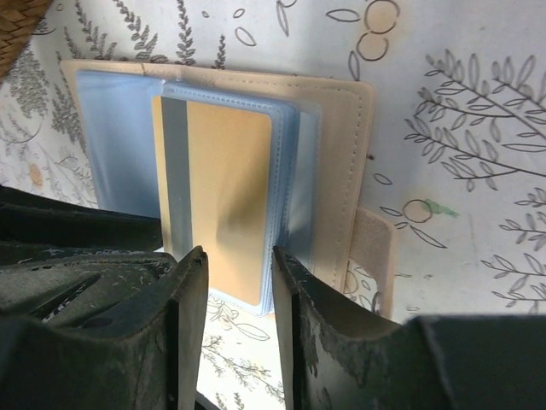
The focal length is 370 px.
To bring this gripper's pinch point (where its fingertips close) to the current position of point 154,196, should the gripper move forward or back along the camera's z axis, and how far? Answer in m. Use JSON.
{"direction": "forward", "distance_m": 0.029}

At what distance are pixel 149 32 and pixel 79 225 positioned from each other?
9.3cm

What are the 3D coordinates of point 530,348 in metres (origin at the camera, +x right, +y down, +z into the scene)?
(0.022, 0.012, 0.033)

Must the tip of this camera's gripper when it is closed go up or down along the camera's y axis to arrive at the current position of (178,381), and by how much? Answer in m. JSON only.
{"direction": "down", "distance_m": 0.020}

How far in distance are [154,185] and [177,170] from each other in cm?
2.8

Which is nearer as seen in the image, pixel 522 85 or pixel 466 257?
pixel 522 85

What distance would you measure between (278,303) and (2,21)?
0.199m

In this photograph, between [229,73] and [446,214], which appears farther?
[229,73]

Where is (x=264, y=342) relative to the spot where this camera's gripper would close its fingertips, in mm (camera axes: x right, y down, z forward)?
(9, 50, 37)

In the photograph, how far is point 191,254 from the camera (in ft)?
0.430

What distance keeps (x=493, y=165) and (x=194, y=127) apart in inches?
3.84

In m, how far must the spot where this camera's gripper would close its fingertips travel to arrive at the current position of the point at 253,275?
0.012

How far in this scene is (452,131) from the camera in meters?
0.107

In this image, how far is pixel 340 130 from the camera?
12.4 centimetres

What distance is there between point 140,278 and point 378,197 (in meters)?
0.106

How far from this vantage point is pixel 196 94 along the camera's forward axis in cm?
13.6

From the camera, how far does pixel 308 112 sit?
5.00 inches

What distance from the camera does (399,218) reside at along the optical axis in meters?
0.124

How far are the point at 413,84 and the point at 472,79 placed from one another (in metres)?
0.014

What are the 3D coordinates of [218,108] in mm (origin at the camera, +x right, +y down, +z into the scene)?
(-20, -34, 130)

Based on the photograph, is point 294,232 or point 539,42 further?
point 294,232

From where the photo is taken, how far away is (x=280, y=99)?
13.1 cm

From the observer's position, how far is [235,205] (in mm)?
144

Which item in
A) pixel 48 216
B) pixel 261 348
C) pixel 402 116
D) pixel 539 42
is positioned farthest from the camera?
pixel 261 348

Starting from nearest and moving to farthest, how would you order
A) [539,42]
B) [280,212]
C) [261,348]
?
[539,42] < [280,212] < [261,348]

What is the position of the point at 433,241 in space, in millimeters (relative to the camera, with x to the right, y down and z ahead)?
(50, 11, 121)

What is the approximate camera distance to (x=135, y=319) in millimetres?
75
